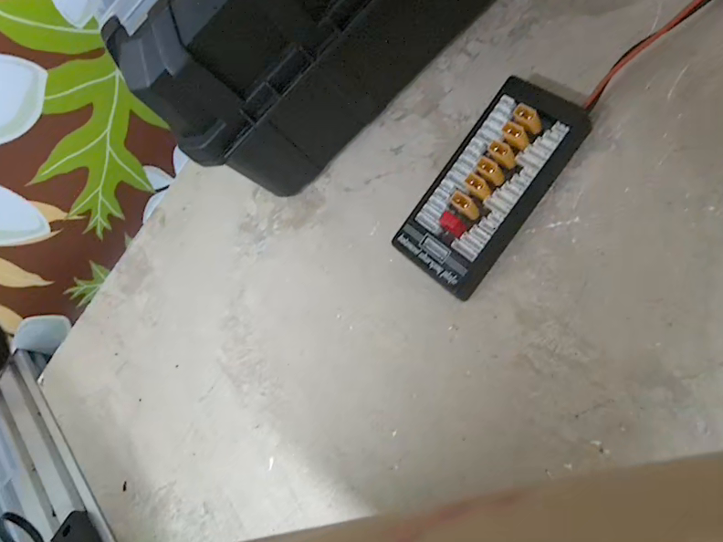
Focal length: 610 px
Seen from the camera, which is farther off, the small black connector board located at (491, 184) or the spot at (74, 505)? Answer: The spot at (74, 505)
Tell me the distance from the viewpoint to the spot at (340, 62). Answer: 44.2cm
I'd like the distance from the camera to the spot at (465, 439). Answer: 39.1cm
